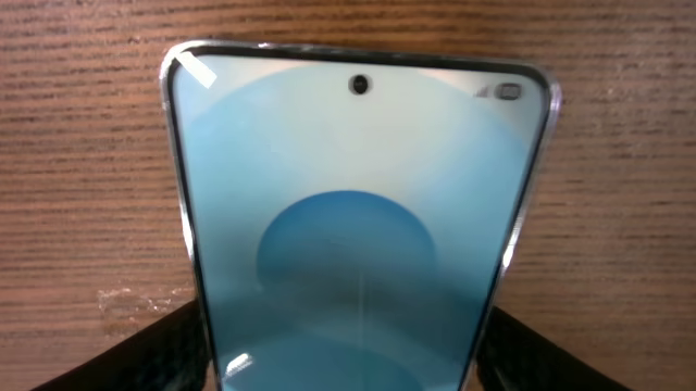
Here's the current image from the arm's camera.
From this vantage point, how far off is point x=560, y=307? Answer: Looks like 9.6 centimeters.
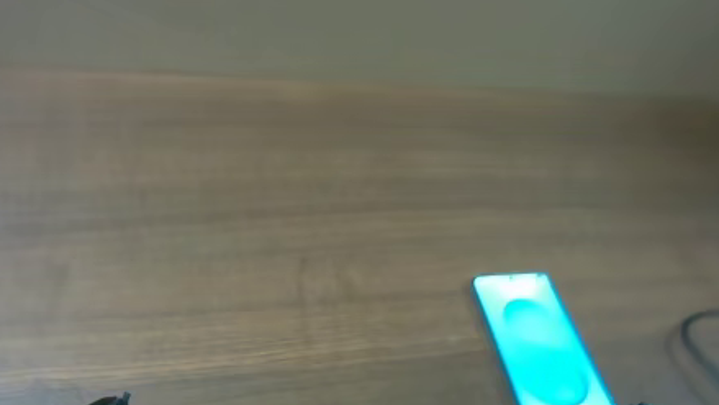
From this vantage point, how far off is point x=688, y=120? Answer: Looks like 72.4 centimeters.
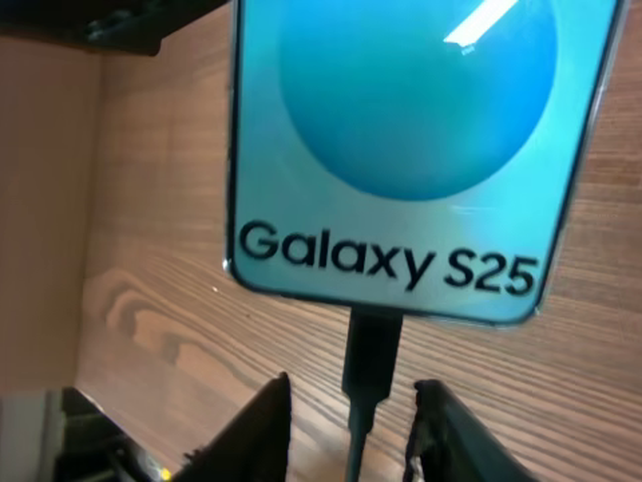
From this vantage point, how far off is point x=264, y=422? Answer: Looks like 7.1 centimeters.
